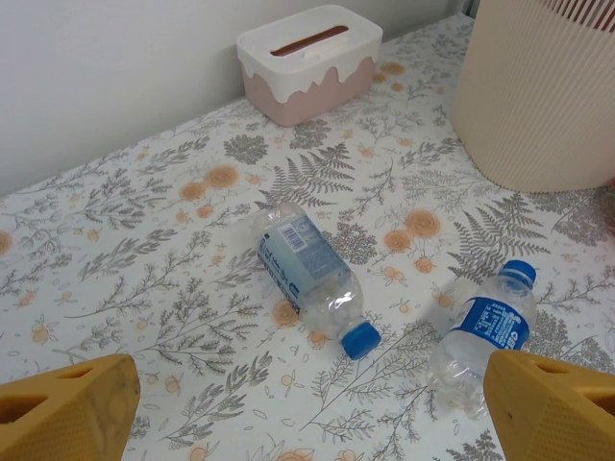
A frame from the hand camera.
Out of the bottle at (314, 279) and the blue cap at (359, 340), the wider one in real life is the bottle.
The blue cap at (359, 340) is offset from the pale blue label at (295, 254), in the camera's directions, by 5.5 centimetres right, 7.1 centimetres down and 3.0 centimetres back.
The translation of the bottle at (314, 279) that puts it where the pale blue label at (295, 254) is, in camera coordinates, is 1.7 centimetres left, 2.1 centimetres up and 1.4 centimetres forward.
